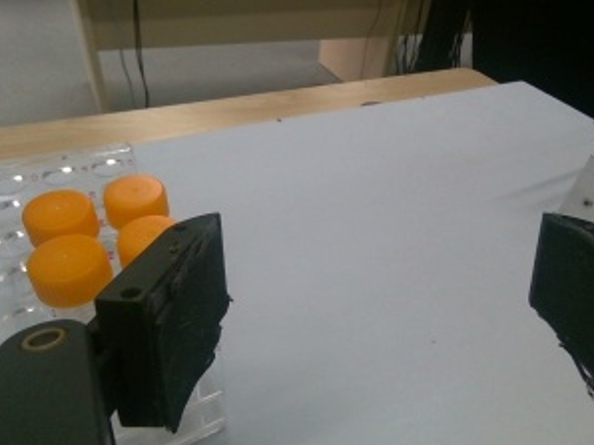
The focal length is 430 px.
Q: If the orange-capped tube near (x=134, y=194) were pushed sideways toward the image's middle, would it go left or right?
A: right
Q: Would it be wrong to say the orange-capped tube is in the right half of the picture?
A: yes
Q: Which side of the orange cap near (x=68, y=268) do I nudge, left or right, so it ends up farther from the middle of the image?
A: right
